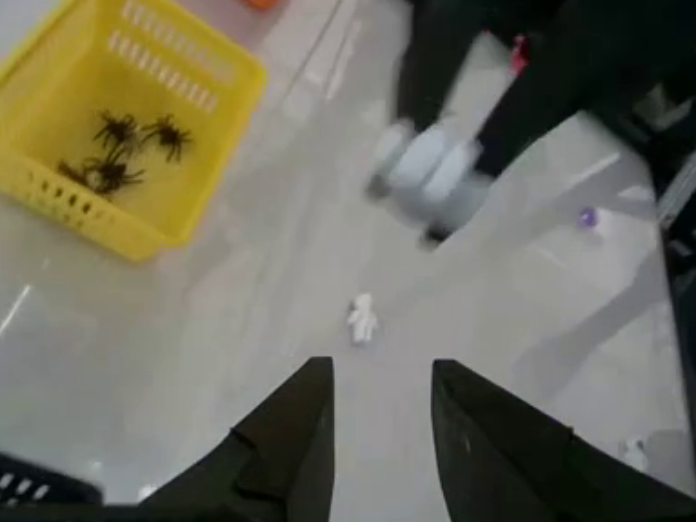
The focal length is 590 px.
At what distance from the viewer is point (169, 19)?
1.165 ft

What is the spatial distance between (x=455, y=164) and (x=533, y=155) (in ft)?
1.834

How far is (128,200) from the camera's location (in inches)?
13.33

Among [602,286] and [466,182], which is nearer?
[466,182]

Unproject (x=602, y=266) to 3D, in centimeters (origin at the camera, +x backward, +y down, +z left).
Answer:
(-62.2, 0.6, -26.6)

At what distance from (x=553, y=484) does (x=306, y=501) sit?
0.027 meters

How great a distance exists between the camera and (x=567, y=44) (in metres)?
0.120

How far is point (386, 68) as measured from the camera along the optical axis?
54.9 centimetres

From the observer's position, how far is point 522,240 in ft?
1.828

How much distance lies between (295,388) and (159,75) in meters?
0.341

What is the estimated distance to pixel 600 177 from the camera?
2.314ft

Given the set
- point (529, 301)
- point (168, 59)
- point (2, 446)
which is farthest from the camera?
point (529, 301)

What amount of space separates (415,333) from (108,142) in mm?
242

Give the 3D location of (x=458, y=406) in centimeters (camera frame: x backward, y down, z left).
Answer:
(-8.8, 2.2, -1.7)

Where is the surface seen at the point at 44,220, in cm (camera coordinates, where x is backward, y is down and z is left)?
(-31.0, -2.1, 16.3)

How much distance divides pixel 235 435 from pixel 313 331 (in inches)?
12.07

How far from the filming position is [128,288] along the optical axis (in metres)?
0.321

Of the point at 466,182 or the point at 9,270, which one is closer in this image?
the point at 466,182

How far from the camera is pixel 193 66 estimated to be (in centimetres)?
37.4

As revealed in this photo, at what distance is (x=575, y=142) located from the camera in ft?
2.318

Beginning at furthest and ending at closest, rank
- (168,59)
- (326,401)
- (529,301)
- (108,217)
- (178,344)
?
(529,301) > (168,59) > (178,344) > (108,217) > (326,401)

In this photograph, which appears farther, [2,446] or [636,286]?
[636,286]

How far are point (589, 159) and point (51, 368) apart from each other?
63.3cm
